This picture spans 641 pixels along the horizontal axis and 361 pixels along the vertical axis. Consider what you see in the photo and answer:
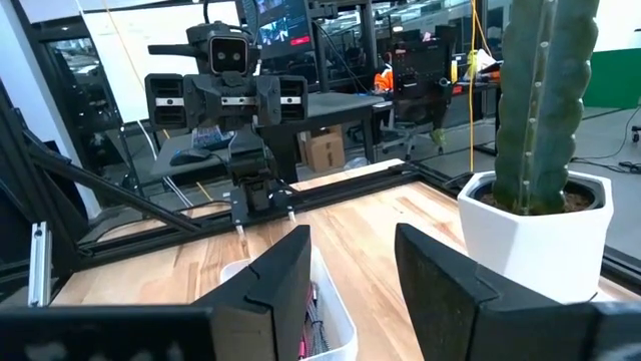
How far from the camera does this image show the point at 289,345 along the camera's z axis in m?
0.072

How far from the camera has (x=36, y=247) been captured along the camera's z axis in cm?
53.8

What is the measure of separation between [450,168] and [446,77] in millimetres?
920

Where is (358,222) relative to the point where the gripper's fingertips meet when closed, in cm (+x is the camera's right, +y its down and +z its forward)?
(4.9, 5.9, 50.7)

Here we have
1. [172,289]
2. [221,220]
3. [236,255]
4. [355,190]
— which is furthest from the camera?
[355,190]

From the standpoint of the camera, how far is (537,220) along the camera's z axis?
282 mm

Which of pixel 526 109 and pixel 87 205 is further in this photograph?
pixel 87 205

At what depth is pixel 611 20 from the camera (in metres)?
3.689

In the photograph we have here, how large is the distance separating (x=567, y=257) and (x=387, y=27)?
12.296 feet

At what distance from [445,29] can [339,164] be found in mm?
1632

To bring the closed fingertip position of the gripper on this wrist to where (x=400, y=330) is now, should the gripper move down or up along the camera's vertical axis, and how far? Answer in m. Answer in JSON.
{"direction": "down", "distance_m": 0.150}

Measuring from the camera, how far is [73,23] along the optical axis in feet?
9.425

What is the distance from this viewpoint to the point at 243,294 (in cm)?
6.1

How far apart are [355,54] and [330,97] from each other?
2355 mm

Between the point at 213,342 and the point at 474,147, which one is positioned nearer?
the point at 213,342

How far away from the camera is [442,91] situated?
244.1 cm

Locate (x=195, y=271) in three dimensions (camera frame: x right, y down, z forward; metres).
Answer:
(-0.218, 0.150, 0.539)

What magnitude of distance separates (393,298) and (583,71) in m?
0.311

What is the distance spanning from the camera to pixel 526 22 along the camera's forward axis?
0.281m

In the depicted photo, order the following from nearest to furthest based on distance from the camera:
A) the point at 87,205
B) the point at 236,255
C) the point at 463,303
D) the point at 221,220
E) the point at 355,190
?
the point at 463,303 < the point at 236,255 < the point at 221,220 < the point at 355,190 < the point at 87,205

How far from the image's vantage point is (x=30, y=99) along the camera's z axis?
2.730m

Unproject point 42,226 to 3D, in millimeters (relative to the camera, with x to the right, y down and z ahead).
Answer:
(-487, 77, 549)

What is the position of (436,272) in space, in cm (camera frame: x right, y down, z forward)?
(2.5, 2.1, 7.5)

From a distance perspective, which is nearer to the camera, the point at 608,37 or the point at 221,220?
the point at 221,220

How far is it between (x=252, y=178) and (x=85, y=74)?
10.890ft

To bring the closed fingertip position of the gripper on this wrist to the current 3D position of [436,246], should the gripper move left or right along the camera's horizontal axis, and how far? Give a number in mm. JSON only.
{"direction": "right", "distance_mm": 19}

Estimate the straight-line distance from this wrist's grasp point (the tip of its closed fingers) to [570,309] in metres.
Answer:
0.072
